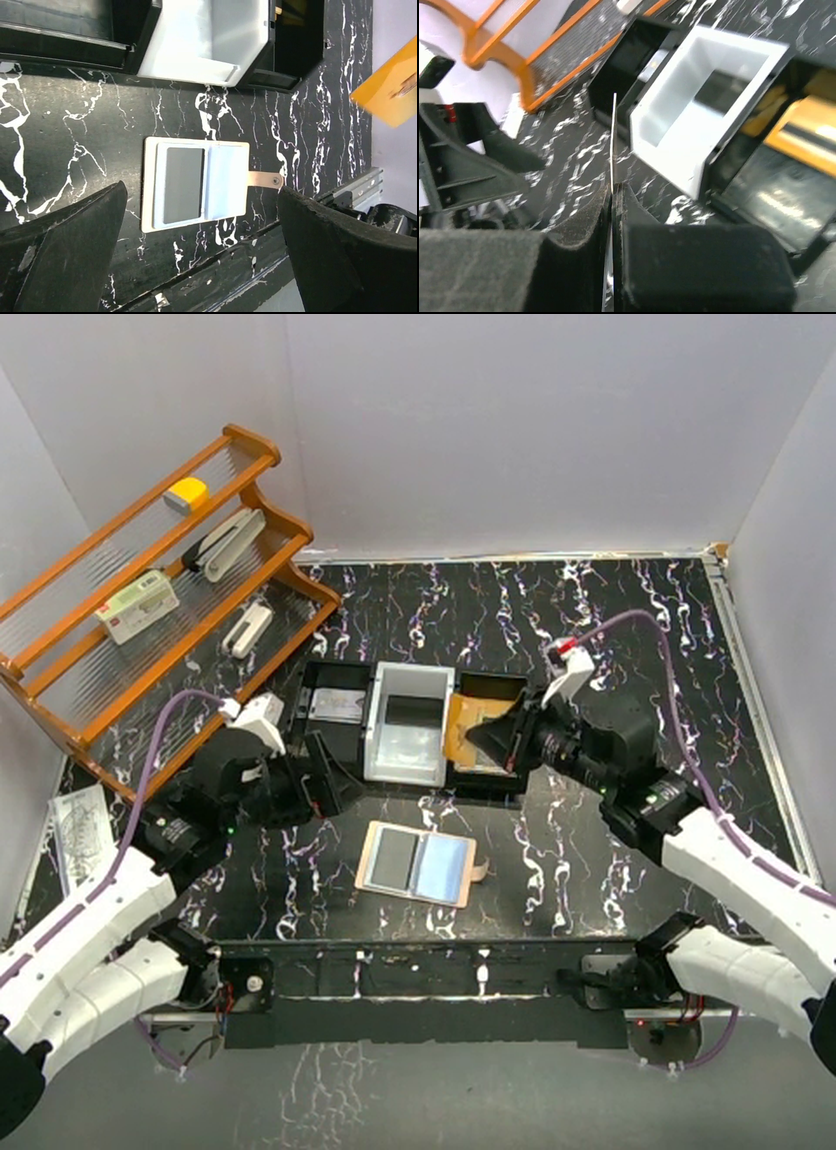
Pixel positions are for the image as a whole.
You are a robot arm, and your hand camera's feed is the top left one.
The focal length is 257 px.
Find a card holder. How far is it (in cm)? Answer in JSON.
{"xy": [225, 185], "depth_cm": 33.6}
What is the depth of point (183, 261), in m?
0.31
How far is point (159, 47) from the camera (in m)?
0.21
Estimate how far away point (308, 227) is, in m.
0.10
